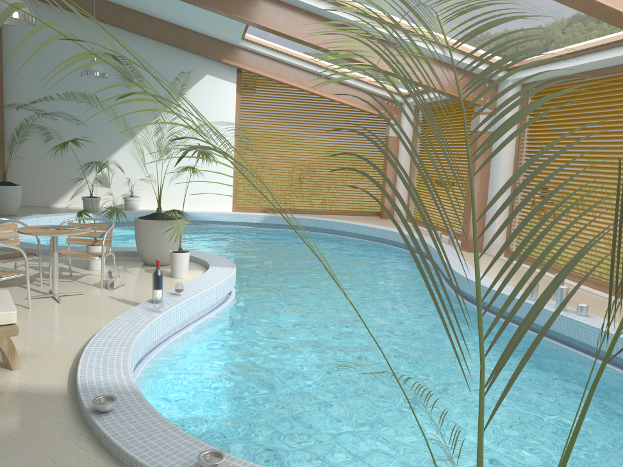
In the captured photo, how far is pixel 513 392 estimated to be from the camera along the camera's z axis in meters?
4.77

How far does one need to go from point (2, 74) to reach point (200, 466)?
13.4 meters

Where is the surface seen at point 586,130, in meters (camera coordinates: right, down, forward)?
(4.11, -1.54, 8.46)

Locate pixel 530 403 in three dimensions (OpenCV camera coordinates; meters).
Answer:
(1.76, 1.37, 4.57)

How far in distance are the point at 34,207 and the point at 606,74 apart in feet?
40.6

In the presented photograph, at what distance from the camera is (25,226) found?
6428mm

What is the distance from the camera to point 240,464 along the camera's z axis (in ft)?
9.33

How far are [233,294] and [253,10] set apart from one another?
15.2 feet

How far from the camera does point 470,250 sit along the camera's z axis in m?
10.4

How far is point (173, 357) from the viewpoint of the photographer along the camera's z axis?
17.0 ft

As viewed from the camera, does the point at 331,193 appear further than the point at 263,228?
Yes

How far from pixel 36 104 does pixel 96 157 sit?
5.88 ft

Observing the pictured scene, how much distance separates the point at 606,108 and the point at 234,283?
575cm

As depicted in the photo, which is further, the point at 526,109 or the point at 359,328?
the point at 359,328

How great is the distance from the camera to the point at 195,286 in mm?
6429

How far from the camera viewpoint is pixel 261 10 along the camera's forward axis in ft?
29.9

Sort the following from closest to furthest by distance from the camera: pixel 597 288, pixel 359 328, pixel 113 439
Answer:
pixel 113 439, pixel 359 328, pixel 597 288

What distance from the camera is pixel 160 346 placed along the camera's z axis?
5406mm

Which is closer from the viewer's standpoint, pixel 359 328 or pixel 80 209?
pixel 359 328

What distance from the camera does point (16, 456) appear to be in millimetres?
2959

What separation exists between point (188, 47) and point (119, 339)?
10.7 metres

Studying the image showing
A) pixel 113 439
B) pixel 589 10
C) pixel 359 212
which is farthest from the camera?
pixel 359 212

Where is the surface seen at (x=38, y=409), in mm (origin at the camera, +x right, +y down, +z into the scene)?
(-1676, 1077, 3492)
